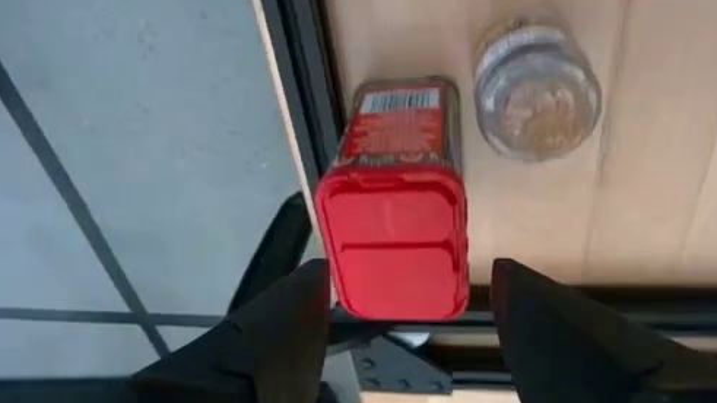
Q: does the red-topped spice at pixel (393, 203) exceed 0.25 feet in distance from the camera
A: yes
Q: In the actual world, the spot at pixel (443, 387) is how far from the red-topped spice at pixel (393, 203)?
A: ~0.6 feet
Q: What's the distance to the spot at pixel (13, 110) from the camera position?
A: ~4.5 feet
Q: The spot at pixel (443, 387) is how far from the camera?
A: ~0.9 feet
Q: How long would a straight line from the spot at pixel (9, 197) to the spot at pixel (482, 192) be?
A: ~6.1 feet
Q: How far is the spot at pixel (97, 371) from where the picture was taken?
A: ~7.3 feet
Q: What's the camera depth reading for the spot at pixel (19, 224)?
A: ~5.5 feet
